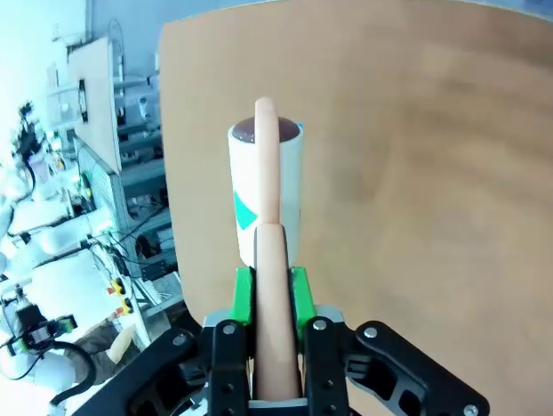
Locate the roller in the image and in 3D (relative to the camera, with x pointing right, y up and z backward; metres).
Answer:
(266, 188), at (-0.005, 0.010, -0.159)

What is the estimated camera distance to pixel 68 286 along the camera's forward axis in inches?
126.69

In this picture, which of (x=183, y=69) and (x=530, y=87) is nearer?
(x=530, y=87)

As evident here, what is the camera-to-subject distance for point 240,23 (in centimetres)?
29.9

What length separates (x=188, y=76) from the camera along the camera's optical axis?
0.397 metres

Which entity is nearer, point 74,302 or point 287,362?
point 287,362

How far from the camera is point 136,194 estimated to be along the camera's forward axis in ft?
4.885

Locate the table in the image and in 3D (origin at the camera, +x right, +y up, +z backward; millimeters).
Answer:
(420, 173), at (106, 26, -221)

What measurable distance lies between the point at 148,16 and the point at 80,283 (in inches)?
119.31

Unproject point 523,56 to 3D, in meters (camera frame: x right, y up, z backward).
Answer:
(0.149, 0.093, -0.137)

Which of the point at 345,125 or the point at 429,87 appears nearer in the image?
the point at 429,87

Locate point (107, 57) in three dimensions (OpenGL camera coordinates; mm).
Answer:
(-681, 608, -1071)

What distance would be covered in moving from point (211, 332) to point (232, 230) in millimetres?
323

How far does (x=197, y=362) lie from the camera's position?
0.320ft

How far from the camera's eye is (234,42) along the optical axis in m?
0.315

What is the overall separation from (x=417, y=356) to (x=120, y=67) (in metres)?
3.660

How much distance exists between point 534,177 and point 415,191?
9.3 cm

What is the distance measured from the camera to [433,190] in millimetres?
217

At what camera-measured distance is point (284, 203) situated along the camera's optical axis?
182 mm
